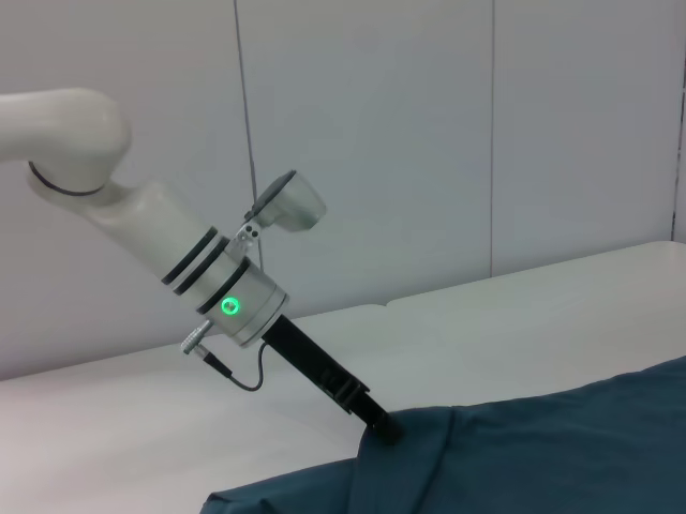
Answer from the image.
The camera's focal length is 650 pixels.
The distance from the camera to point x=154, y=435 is 64.0 centimeters.
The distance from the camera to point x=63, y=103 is 43.7 centimeters.
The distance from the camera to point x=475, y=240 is 105.2 centimeters.
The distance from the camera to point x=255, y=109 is 84.8 centimeters.
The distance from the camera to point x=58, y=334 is 82.6 centimeters.
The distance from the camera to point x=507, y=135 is 102.2 centimeters.
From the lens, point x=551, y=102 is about 104.0 centimeters away.
